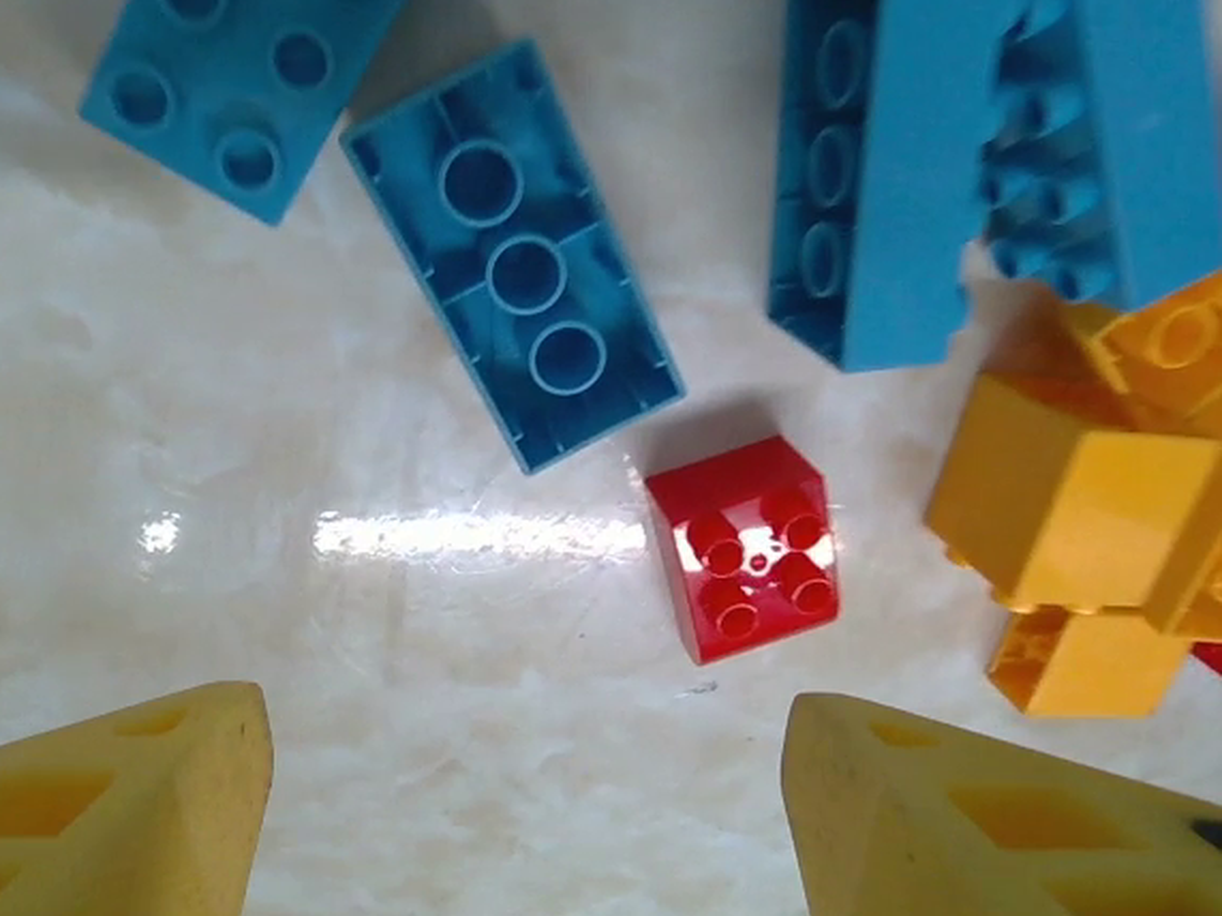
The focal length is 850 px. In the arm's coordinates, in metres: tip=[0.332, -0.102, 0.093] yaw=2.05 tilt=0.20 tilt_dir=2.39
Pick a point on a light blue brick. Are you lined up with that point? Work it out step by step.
Light blue brick: pixel (891, 31)
Spot straight below the gripper: (451, 439)
Gap right in the picture ≈ 0.061 m
Gap up in the picture ≈ 0.074 m
Picture right, in the arm's axes = (cos(yaw), sin(yaw)) = (cos(2.05), sin(2.05)) = (-0.461, 0.887)
Picture up, in the arm's axes = (-sin(yaw), cos(yaw)) = (-0.887, -0.461)
Move = gap right · picture right + gap up · picture up = 0.061 · (-0.461, 0.887) + 0.074 · (-0.887, -0.461) = (-0.094, 0.020) m
New position = tip + move = (0.332, -0.102) + (-0.094, 0.020) = (0.238, -0.082) m
Distance to move = √((-0.094)² + 0.020²) = 0.096 m
Lined up (within 0.02 m)? 0.096 ≥ 0.02, so no
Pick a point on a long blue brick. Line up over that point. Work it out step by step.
Long blue brick: pixel (474, 170)
Spot straight below the gripper: (451, 439)
Gap right in the picture ≈ 0.003 m
Gap up in the picture ≈ 0.054 m
Picture right, in the arm's axes = (cos(yaw), sin(yaw)) = (cos(2.05), sin(2.05)) = (-0.461, 0.887)
Picture up, in the arm's axes = (-sin(yaw), cos(yaw)) = (-0.887, -0.461)
Move = gap right · picture right + gap up · picture up = 0.003 · (-0.461, 0.887) + 0.054 · (-0.887, -0.461) = (-0.049, -0.022) m
New position = tip + move = (0.332, -0.102) + (-0.049, -0.022) = (0.283, -0.124) m
Distance to move = √((-0.049)² + (-0.022)²) = 0.054 m
Lined up to begin with (within 0.02 m)? 0.054 ≥ 0.02, so no
